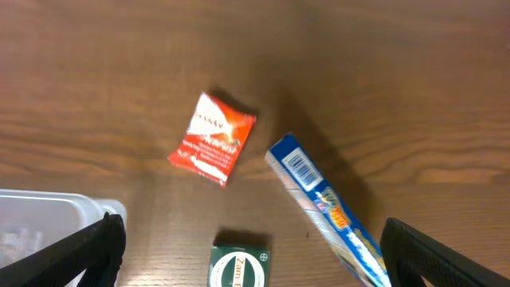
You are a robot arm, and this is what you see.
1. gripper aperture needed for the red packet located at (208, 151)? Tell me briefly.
The estimated width of the red packet located at (208, 151) is 6 centimetres.
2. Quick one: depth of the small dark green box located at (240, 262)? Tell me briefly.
The small dark green box located at (240, 262) appears at a camera distance of 27 centimetres.
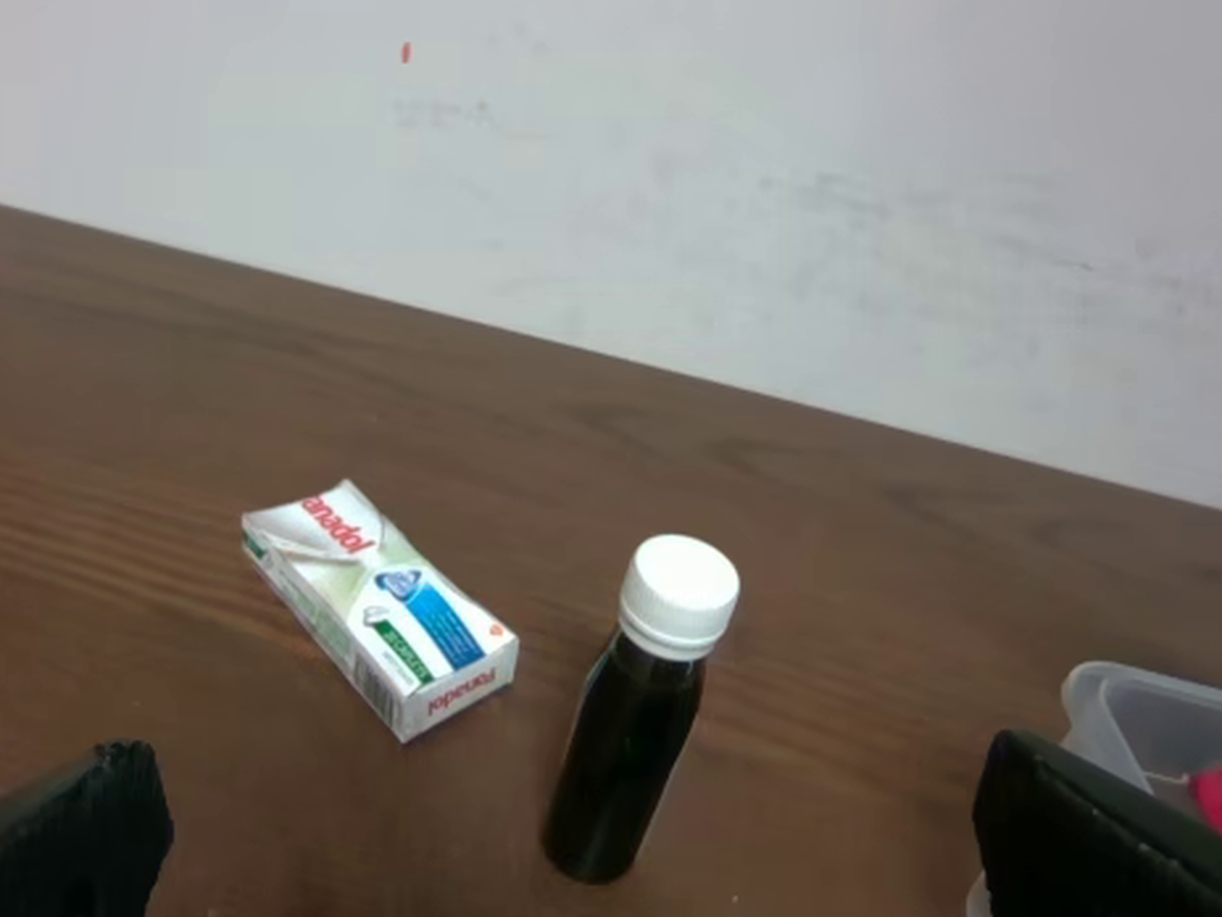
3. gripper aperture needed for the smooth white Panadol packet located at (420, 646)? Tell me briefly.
The estimated width of the smooth white Panadol packet located at (420, 646) is 5 centimetres.
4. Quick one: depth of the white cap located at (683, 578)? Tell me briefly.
The white cap located at (683, 578) appears at a camera distance of 22 centimetres.
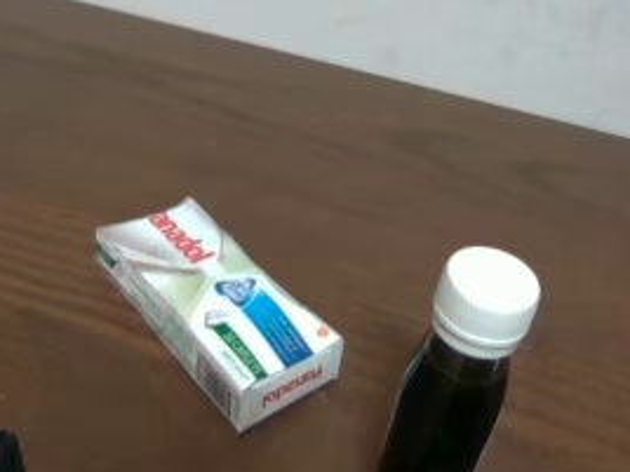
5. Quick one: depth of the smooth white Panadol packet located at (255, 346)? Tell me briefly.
The smooth white Panadol packet located at (255, 346) appears at a camera distance of 29 centimetres.
